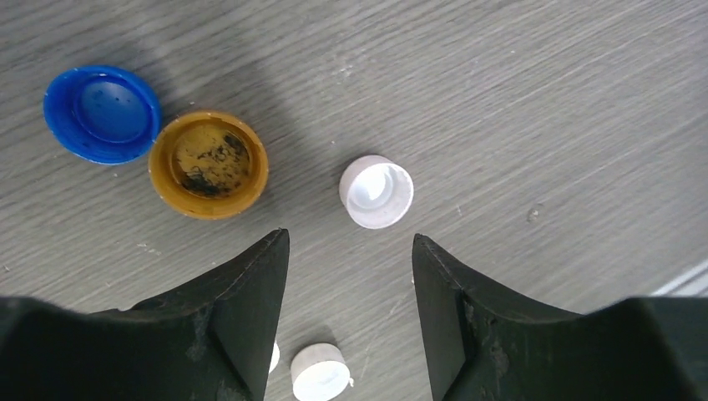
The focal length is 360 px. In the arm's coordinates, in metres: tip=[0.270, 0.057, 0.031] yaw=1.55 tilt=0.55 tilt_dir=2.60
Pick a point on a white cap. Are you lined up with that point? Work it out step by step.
White cap: pixel (375, 183)
Spot straight below the gripper: (334, 217)
Error right in the image ≈ 0.018 m
Error up in the image ≈ 0.016 m
Image right, in the arm's axes = (cos(yaw), sin(yaw)) = (cos(1.55), sin(1.55)) = (0.021, 1.000)
Image up, in the arm's axes = (-sin(yaw), cos(yaw)) = (-1.000, 0.021)
Move = error right · image right + error up · image up = 0.018 · (0.021, 1.000) + 0.016 · (-1.000, 0.021) = (-0.016, 0.018) m
Target = tip + move = (0.270, 0.057) + (-0.016, 0.018) = (0.254, 0.075) m
Distance to move = √((-0.016)² + 0.018²) = 0.024 m
Lined up (within 0.02 m)? 0.024 ≥ 0.02, so no
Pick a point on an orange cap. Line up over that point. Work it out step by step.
Orange cap: pixel (207, 154)
Spot straight below the gripper: (334, 217)
Error right in the image ≈ -0.051 m
Error up in the image ≈ 0.036 m
Image right, in the arm's axes = (cos(yaw), sin(yaw)) = (cos(1.55), sin(1.55)) = (0.021, 1.000)
Image up, in the arm's axes = (-sin(yaw), cos(yaw)) = (-1.000, 0.021)
Move = error right · image right + error up · image up = -0.051 · (0.021, 1.000) + 0.036 · (-1.000, 0.021) = (-0.037, -0.050) m
Target = tip + move = (0.270, 0.057) + (-0.037, -0.050) = (0.233, 0.007) m
Distance to move = √((-0.037)² + (-0.050)²) = 0.062 m
Lined up already (within 0.02 m)? 0.062 ≥ 0.02, so no
